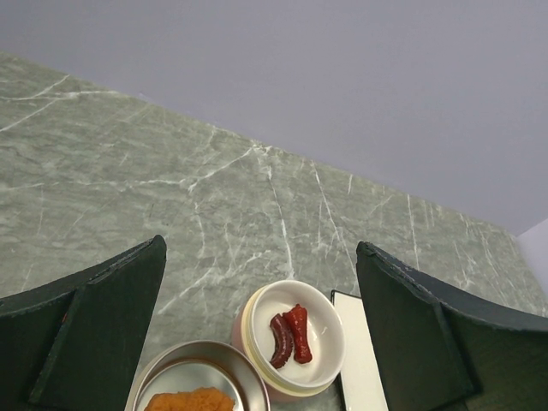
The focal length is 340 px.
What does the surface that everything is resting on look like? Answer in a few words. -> Grey marble with pale veins
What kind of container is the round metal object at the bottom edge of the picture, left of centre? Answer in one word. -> Bowl
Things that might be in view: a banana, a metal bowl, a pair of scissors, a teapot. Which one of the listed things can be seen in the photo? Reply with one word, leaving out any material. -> Bowl
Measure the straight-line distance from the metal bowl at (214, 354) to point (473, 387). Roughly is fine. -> 28 centimetres
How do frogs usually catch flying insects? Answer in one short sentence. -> They flick out their long, sticky tongues to grab them.
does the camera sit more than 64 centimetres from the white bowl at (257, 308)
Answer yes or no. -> no
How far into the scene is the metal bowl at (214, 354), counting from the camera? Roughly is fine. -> 31 centimetres
